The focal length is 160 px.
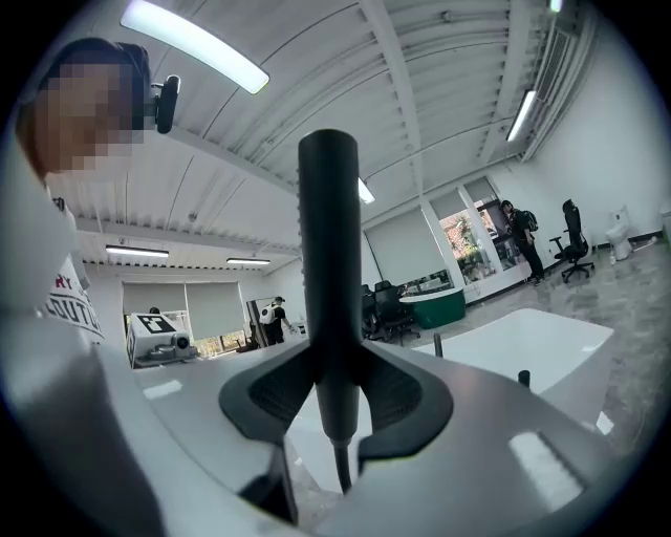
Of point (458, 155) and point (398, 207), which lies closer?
point (458, 155)

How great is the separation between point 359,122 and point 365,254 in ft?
9.665

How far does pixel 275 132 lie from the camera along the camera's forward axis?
4.391 feet

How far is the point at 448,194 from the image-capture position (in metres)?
3.127

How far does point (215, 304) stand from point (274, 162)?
4405 millimetres

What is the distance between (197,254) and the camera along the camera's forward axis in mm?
2992

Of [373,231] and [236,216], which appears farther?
[373,231]

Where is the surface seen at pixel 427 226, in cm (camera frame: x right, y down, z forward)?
(209.9, -94.3, 343.4)

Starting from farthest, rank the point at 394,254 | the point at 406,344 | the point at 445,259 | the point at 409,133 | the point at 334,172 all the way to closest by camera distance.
the point at 394,254, the point at 445,259, the point at 406,344, the point at 409,133, the point at 334,172

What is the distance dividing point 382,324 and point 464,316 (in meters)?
1.638

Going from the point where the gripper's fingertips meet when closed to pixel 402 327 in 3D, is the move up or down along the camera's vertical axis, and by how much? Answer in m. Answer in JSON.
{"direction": "down", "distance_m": 1.245}

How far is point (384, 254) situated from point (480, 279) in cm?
235.0

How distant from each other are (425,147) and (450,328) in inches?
122.20

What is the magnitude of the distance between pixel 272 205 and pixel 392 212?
275.9 centimetres

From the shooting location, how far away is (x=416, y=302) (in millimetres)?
2681

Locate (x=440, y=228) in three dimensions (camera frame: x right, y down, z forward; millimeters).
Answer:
(2300, -846, 3172)

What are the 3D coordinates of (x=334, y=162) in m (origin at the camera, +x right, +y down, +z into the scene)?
(-0.002, -0.045, 0.062)

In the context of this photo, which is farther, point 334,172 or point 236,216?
point 236,216

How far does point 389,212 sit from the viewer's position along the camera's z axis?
3.711 meters

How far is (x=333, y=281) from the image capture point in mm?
71

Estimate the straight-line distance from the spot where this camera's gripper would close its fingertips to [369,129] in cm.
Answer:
236.8

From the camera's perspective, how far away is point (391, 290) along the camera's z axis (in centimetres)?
295.1

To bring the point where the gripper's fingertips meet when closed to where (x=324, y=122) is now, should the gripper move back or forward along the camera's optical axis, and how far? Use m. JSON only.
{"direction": "forward", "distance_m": 1.280}

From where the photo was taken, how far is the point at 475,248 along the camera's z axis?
2.896 meters

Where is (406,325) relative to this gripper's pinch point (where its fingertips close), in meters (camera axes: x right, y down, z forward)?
(1.423, 1.229, 2.973)

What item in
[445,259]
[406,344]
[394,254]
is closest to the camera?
[406,344]

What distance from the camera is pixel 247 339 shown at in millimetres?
4105
